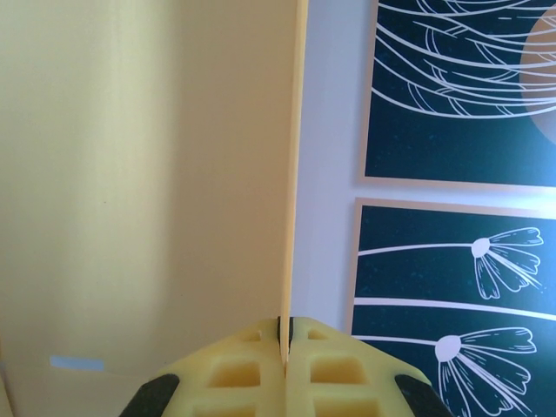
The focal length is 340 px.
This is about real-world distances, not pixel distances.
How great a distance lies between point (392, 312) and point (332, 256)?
0.387ft

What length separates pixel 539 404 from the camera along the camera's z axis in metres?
0.453

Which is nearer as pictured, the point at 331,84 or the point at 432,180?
the point at 432,180

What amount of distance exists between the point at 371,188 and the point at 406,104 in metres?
0.131

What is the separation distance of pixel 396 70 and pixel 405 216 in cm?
21.5

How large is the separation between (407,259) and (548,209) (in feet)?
0.633

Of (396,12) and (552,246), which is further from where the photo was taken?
(396,12)

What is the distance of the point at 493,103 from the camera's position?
47.4 cm

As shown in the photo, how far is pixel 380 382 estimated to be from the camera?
0.196 feet

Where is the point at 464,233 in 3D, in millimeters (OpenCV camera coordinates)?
(261, 35, 479)

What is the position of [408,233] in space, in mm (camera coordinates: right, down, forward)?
(189, 37, 497)

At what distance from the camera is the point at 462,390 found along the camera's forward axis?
18.70 inches

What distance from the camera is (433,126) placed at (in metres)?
0.492

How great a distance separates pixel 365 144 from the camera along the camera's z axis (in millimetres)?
514

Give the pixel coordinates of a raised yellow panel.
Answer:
(147, 174)

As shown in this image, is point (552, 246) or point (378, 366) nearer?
point (378, 366)

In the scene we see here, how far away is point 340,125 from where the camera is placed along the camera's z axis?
1.713 ft

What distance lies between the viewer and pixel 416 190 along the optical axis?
0.495 meters
